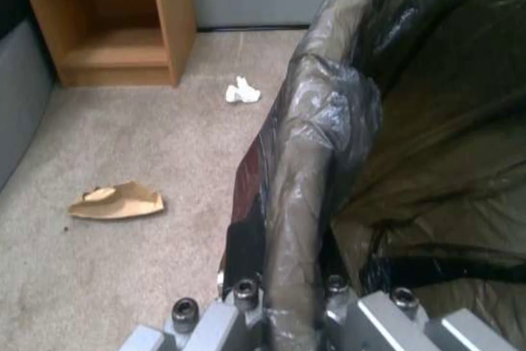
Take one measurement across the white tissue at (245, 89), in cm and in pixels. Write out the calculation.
Actual size ~ 9.1 cm
Edges: (227, 89), (256, 89)
Size in the image = 256 - 227 = 29 px
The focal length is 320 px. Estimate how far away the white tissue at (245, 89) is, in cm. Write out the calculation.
Depth = focal length * actual size / size in the image = 320 * 9.1 / 29 = 100.4 cm
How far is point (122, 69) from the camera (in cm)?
105.5
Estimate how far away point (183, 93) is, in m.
1.037
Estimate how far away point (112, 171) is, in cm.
85.3
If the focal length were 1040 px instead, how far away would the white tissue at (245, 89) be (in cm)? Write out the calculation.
Depth = focal length * actual size / size in the image = 1040 * 9.1 / 29 = 326.3 cm
